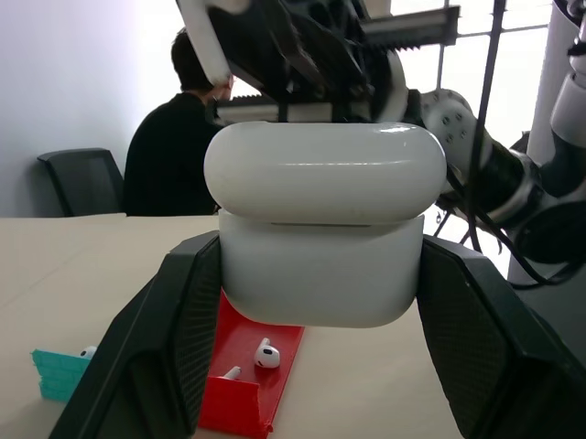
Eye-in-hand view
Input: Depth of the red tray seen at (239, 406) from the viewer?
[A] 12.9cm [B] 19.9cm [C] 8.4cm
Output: [B] 19.9cm
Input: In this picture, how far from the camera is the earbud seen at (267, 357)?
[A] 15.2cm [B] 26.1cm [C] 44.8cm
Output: [B] 26.1cm
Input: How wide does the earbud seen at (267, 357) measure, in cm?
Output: 1.7cm
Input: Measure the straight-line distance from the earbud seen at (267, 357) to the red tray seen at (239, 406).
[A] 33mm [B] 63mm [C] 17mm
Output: [B] 63mm
